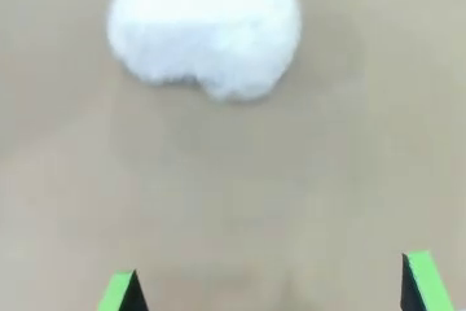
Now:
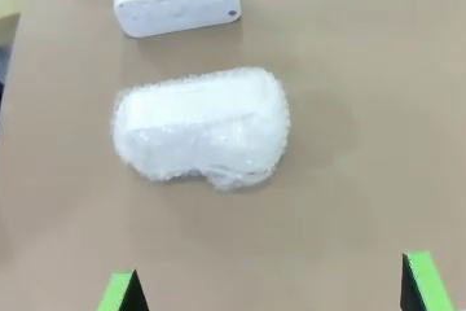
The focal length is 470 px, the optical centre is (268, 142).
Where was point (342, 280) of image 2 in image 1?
[330, 212]
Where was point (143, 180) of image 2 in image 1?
[133, 80]
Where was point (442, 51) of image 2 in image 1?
out of view
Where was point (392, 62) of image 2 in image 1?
out of view
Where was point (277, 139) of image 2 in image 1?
[283, 53]
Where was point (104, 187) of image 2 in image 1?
[90, 82]
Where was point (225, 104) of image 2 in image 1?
[235, 7]
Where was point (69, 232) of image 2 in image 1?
[47, 127]
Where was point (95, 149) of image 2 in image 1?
[85, 42]
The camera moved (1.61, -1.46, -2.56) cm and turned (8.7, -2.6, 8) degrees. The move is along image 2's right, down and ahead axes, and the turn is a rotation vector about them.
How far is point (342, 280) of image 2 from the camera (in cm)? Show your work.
Same point in image 1: (330, 212)
Lens distortion: too large to triangulate
Depth by eye: about 41.0 cm
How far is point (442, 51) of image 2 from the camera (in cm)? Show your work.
Same point in image 1: out of view, so can't triangulate
Depth by eye: about 50.2 cm
